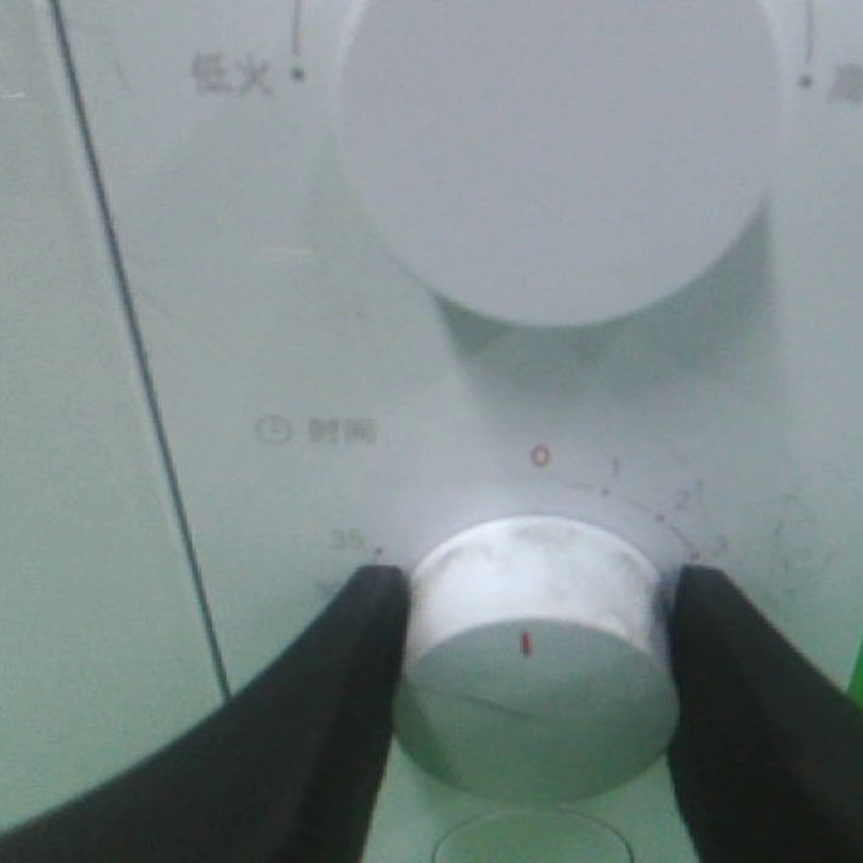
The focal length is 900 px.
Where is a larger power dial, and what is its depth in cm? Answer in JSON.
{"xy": [563, 146], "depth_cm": 7.3}
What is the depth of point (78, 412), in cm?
10.7
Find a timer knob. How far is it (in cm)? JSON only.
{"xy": [529, 675], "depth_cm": 10.7}
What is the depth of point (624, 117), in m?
0.072
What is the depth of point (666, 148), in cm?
7.3
